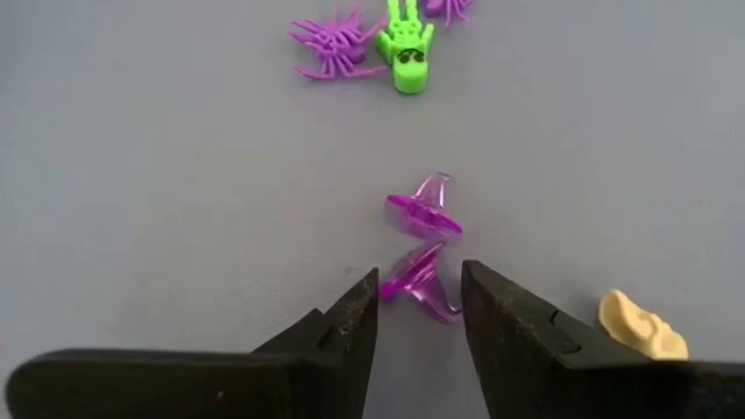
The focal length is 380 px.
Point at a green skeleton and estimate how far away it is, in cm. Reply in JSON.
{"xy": [402, 40], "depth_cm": 12.6}
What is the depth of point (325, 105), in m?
0.127
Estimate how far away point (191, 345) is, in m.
0.100
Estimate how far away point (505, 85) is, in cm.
13.4
